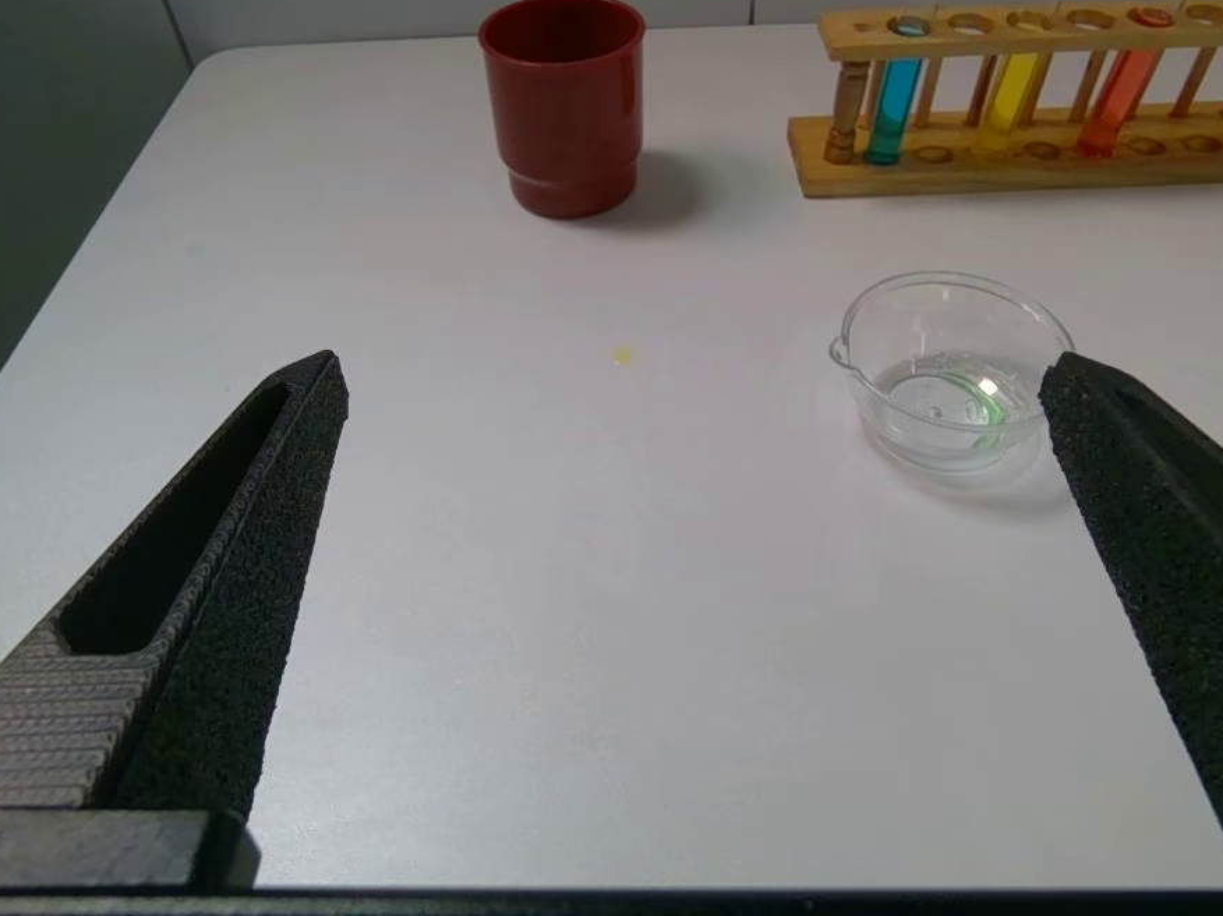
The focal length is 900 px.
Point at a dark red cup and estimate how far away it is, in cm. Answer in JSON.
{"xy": [558, 39], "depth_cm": 47.6}
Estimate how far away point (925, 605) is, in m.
0.32
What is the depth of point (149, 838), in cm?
6.1
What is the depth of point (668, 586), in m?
0.33
